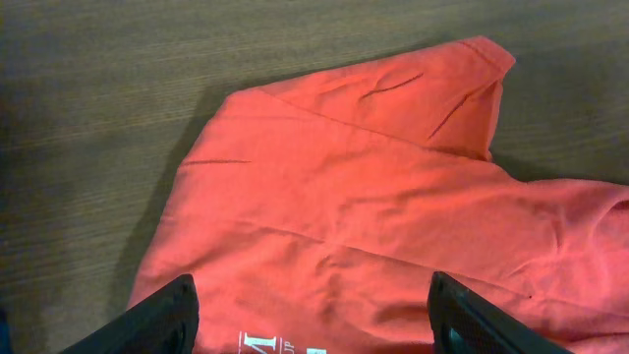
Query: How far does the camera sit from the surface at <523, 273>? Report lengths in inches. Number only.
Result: 10.4
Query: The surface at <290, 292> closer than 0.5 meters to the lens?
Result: yes
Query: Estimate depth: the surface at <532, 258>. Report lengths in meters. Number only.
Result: 0.267
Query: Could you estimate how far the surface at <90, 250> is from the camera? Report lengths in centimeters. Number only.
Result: 23.1
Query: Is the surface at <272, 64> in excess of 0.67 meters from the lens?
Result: no
